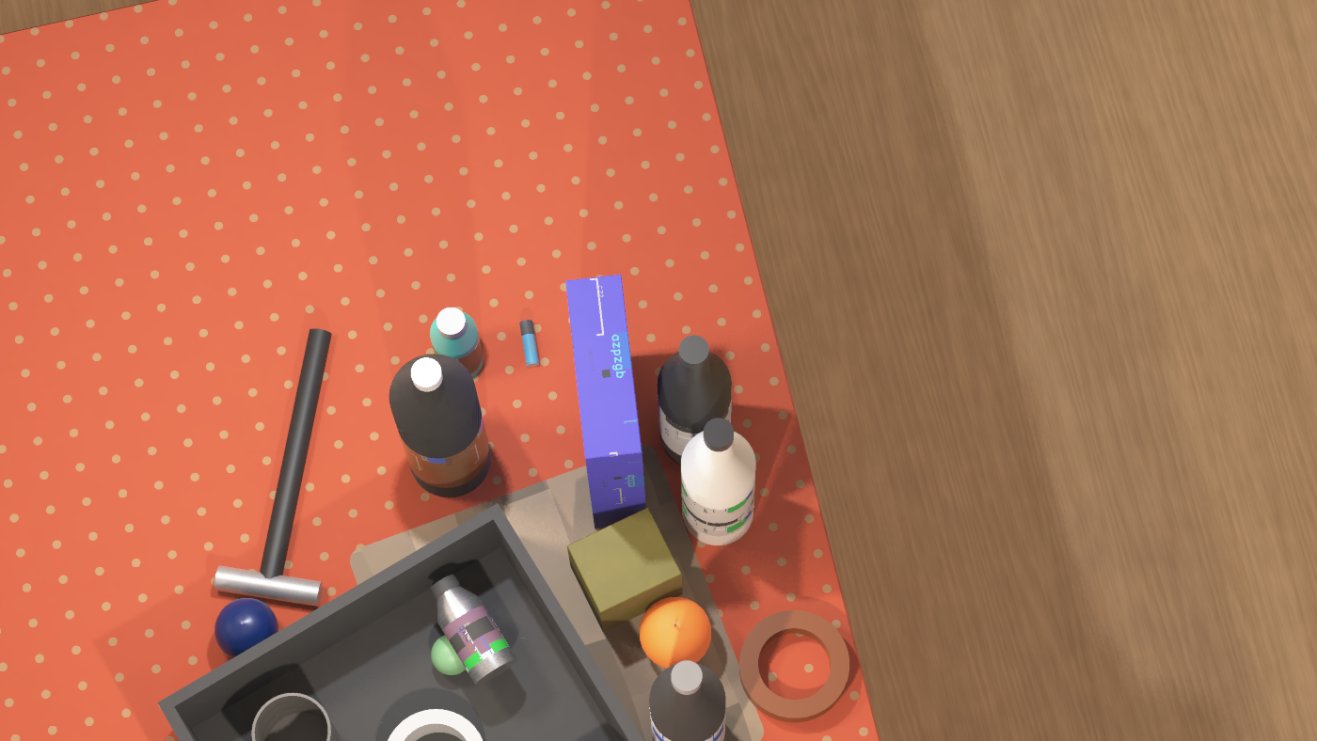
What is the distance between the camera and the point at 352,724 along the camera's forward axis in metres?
3.415

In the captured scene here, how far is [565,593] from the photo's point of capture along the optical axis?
136.09 inches

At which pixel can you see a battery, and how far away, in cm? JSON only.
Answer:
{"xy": [529, 343], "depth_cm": 352.5}

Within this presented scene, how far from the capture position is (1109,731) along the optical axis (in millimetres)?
4268

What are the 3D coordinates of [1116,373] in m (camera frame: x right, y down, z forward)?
(0.619, 0.004, 4.412)

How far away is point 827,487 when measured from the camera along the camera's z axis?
4371 millimetres

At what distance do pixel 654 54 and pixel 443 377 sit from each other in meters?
0.585

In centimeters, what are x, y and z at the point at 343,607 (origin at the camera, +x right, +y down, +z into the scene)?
(-32.2, 24.3, 333.6)

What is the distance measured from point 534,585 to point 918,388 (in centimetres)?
119.1

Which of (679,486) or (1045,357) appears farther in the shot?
(1045,357)

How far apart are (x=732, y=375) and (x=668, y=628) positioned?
0.310m

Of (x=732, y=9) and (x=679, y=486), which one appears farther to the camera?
(x=732, y=9)

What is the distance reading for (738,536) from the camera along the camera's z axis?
11.357ft

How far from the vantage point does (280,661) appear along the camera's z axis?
3.381m

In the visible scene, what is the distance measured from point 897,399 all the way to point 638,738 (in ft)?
3.990

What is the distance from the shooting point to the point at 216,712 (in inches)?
134.45

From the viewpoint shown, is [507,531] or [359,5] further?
[359,5]

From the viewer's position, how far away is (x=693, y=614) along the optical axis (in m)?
3.383
